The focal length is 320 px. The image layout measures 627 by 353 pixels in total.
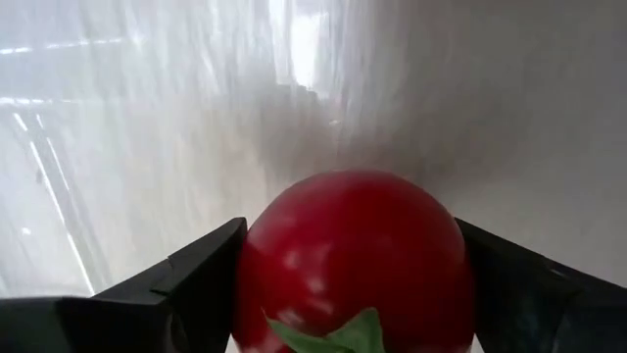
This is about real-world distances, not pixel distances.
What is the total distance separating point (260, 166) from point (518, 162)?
9.9 centimetres

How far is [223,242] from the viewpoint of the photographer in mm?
86

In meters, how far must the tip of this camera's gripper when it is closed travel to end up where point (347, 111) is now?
0.04

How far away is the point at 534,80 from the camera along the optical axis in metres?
0.10

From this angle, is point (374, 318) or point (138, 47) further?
point (138, 47)

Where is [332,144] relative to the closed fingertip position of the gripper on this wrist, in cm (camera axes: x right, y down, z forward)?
(-0.4, -3.3, 1.5)

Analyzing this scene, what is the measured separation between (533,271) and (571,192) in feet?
0.23

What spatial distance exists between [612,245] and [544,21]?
0.09m

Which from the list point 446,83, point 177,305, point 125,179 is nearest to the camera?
point 177,305

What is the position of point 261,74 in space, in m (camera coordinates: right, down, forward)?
(-0.021, -0.039, 0.118)

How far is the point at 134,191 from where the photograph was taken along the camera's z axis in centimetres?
14.7

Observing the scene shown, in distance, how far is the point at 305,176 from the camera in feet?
0.43

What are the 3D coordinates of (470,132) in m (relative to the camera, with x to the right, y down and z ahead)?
(0.056, -0.017, 0.114)

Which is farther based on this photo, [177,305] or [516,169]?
[516,169]

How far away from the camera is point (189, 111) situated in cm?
12.8

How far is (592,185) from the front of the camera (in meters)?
0.12

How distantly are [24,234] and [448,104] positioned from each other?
0.22 m

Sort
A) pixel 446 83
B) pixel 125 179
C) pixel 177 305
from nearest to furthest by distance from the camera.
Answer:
pixel 177 305 → pixel 446 83 → pixel 125 179

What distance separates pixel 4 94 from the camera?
0.453 feet

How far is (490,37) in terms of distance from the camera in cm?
10.2

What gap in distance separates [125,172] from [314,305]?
0.389 ft

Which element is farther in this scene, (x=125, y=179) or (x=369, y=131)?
(x=125, y=179)

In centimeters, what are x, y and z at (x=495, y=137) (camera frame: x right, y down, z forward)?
(6.4, -1.5, 11.4)

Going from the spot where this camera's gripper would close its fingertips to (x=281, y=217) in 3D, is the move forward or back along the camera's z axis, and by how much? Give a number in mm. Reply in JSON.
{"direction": "back", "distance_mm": 30}

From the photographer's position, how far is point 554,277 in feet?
0.21

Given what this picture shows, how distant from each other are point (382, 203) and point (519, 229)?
0.272ft

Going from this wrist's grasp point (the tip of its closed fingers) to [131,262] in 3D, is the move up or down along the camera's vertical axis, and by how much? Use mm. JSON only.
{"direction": "down", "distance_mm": 24}
